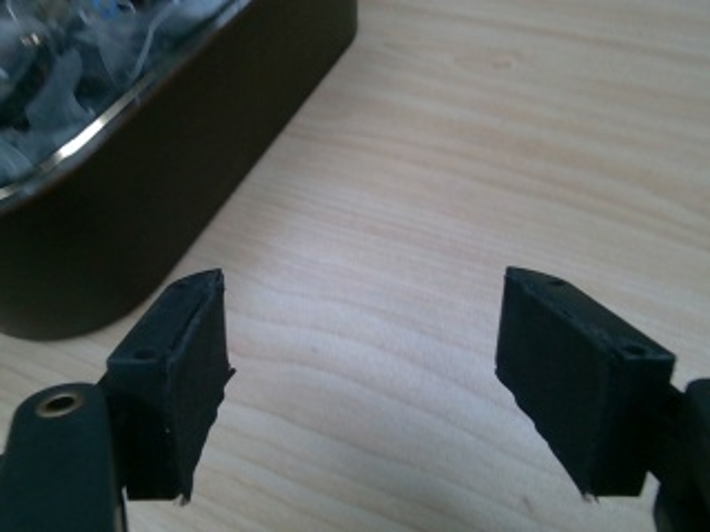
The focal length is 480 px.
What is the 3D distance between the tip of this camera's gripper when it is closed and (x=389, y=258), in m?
0.071

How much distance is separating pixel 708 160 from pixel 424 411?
0.538 ft

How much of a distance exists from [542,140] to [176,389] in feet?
0.651

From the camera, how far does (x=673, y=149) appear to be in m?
0.213

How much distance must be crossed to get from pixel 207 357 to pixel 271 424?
0.241 ft

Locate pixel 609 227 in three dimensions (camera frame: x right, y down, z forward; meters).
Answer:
(0.096, -0.015, 0.190)

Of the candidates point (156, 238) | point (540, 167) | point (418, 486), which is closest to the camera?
point (418, 486)

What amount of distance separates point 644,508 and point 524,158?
13.8 cm

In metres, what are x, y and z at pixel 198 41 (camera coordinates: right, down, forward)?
(-0.051, -0.073, 0.153)

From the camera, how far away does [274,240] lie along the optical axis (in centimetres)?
18.7

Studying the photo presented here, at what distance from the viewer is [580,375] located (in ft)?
0.250

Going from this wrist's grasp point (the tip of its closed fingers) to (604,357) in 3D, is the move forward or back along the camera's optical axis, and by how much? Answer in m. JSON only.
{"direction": "back", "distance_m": 0.042}

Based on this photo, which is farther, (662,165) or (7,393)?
(662,165)

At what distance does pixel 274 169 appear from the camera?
209 mm

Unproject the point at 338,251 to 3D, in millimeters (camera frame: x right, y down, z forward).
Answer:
(-7, -5, 184)

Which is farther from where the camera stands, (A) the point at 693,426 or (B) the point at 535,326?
(B) the point at 535,326

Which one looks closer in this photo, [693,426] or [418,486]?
[693,426]

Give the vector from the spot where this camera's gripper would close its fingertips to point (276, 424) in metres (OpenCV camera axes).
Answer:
(-0.025, 0.042, 0.035)

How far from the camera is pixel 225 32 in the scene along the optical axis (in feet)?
0.526

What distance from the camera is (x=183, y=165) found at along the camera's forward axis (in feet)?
0.536

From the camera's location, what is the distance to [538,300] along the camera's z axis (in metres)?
0.087

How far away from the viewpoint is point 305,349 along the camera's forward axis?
0.530 feet

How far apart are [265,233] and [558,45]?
0.615ft

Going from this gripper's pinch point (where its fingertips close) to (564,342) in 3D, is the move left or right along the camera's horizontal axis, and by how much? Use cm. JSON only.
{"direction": "right", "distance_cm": 3.3}

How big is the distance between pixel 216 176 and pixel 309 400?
9.3cm

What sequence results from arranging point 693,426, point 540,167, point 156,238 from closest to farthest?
1. point 693,426
2. point 156,238
3. point 540,167

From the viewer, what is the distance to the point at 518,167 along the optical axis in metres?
0.208
